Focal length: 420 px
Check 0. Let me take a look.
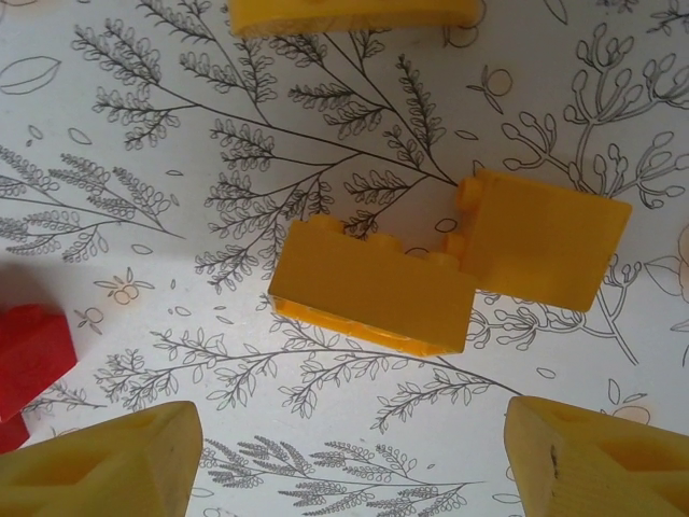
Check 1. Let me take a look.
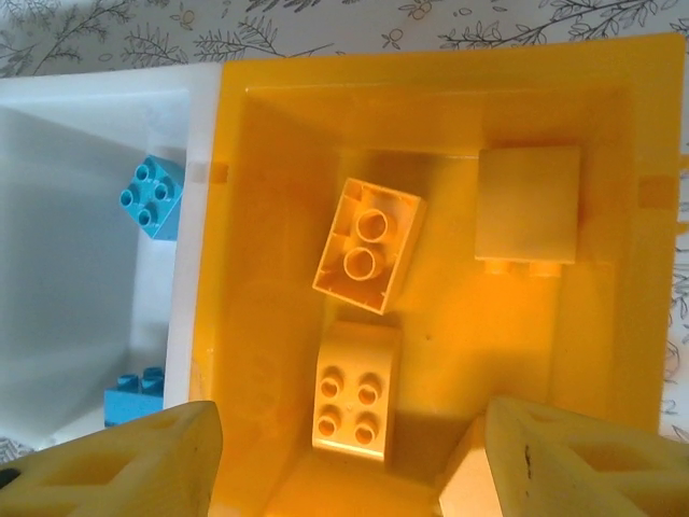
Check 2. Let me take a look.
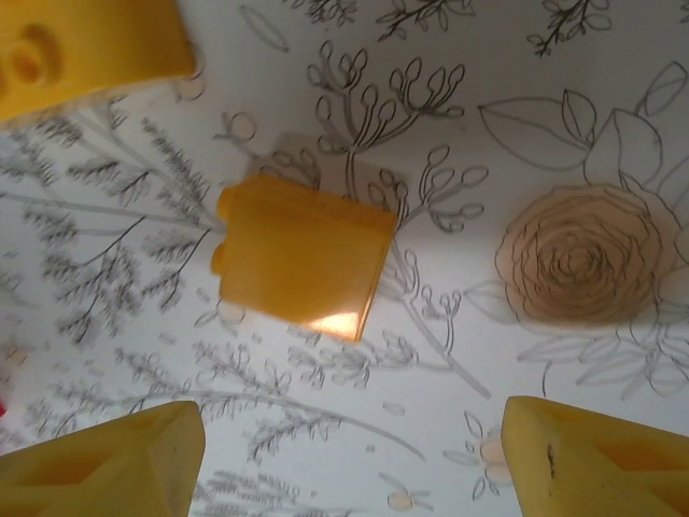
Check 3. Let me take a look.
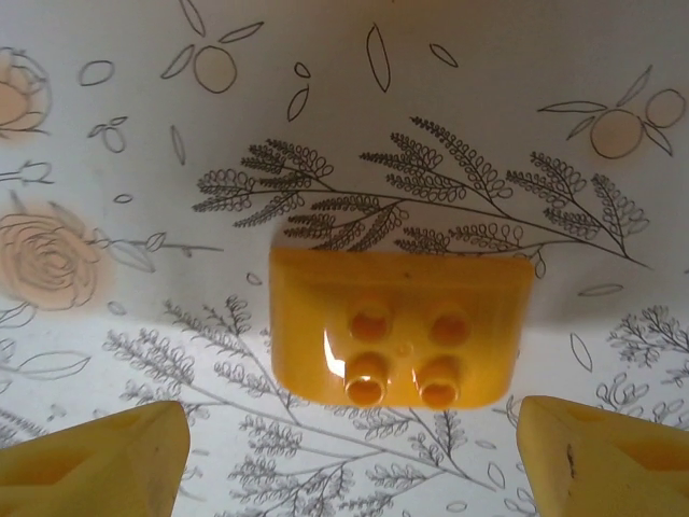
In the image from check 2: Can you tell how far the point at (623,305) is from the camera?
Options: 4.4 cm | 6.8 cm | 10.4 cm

10.4 cm

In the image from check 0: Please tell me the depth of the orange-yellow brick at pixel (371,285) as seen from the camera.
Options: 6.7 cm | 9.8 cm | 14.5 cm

9.8 cm

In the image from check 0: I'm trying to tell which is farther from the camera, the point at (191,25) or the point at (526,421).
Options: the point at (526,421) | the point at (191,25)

the point at (191,25)

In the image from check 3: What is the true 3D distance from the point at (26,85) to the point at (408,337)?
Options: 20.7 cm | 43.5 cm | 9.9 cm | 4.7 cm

9.9 cm

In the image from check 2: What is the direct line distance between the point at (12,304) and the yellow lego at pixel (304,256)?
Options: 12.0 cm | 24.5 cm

12.0 cm

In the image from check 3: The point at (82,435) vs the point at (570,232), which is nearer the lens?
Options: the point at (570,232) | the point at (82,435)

the point at (82,435)

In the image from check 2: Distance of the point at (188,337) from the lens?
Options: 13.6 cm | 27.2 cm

13.6 cm

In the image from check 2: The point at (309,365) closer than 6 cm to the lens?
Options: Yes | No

No

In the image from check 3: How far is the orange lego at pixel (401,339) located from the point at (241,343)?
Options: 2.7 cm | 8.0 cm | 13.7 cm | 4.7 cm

4.7 cm

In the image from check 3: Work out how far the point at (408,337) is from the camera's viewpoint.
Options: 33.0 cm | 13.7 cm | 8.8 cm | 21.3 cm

8.8 cm

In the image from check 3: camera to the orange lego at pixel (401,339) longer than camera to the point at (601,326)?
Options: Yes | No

No

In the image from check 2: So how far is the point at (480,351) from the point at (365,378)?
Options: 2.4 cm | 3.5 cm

3.5 cm

